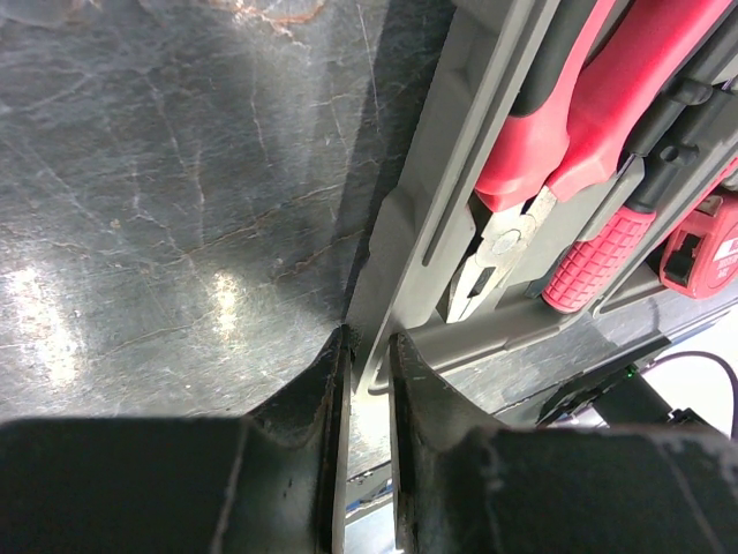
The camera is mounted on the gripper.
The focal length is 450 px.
depth of the spot at x=382, y=375
[meters]
Approx. 0.158 meters
depth of the pliers at x=542, y=127
[meters]
Approx. 0.093 meters
depth of the ribbed red grip at x=600, y=260
[meters]
Approx. 0.172 meters
depth of the spot at x=375, y=157
[meters]
Approx. 0.111 meters
depth of the spot at x=389, y=34
[meters]
Approx. 0.089 meters
depth of the spot at x=596, y=332
[meters]
Approx. 0.357 meters
